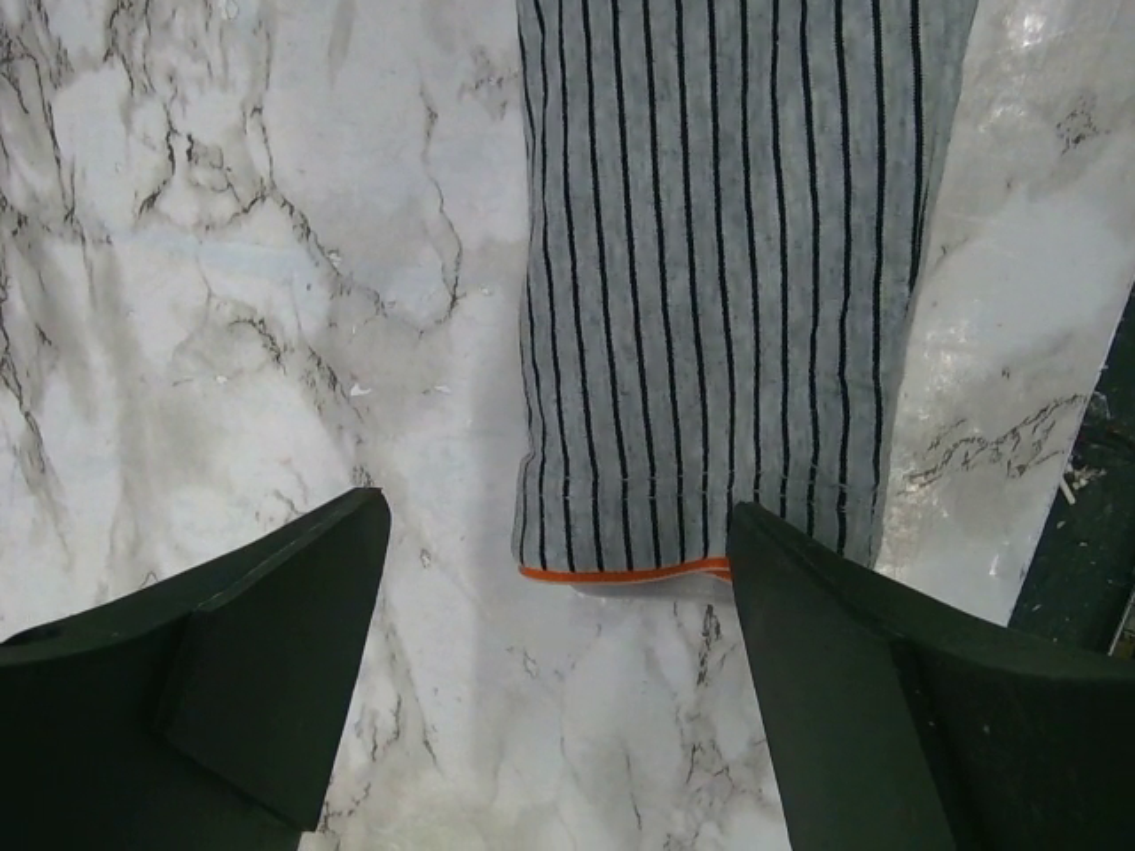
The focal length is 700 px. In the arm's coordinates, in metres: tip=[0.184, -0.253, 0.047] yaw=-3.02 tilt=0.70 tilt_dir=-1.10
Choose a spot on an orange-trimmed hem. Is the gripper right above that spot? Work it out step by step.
Orange-trimmed hem: pixel (706, 566)
Going straight down, the gripper lands at: (579, 482)
Error right in the image ≈ 0.033 m
Error up in the image ≈ -0.020 m
Image right, in the arm's axes = (cos(yaw), sin(yaw)) = (cos(-3.02), sin(-3.02)) = (-0.993, -0.121)
Image up, in the arm's axes = (-sin(yaw), cos(yaw)) = (0.121, -0.993)
Move = error right · image right + error up · image up = 0.033 · (-0.993, -0.121) + (-0.020) · (0.121, -0.993) = (-0.035, 0.016) m
New position = tip + move = (0.184, -0.253) + (-0.035, 0.016) = (0.149, -0.237) m
Distance to move = √((-0.035)² + 0.016²) = 0.038 m
Lined up (within 0.02 m)? 0.038 ≥ 0.02, so no
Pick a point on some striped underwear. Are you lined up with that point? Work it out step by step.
Striped underwear: pixel (738, 155)
Going straight down, the gripper lands at: (579, 482)
Error right in the image ≈ 0.036 m
Error up in the image ≈ 0.076 m
Image right, in the arm's axes = (cos(yaw), sin(yaw)) = (cos(-3.02), sin(-3.02)) = (-0.993, -0.121)
Image up, in the arm's axes = (-sin(yaw), cos(yaw)) = (0.121, -0.993)
Move = error right · image right + error up · image up = 0.036 · (-0.993, -0.121) + 0.076 · (0.121, -0.993) = (-0.027, -0.080) m
New position = tip + move = (0.184, -0.253) + (-0.027, -0.080) = (0.157, -0.333) m
Distance to move = √((-0.027)² + (-0.080)²) = 0.084 m
Lined up (within 0.02 m)? 0.084 ≥ 0.02, so no
